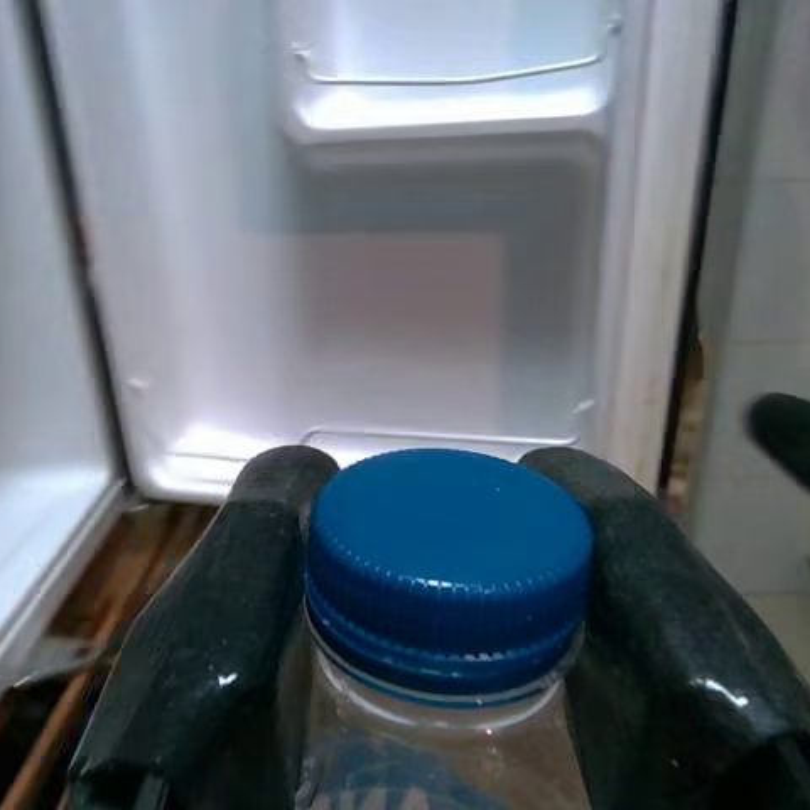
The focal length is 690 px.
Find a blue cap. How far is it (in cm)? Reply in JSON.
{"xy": [449, 572], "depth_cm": 6.2}
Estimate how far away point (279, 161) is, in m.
0.469
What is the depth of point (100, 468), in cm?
52.5
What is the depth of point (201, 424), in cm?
53.5
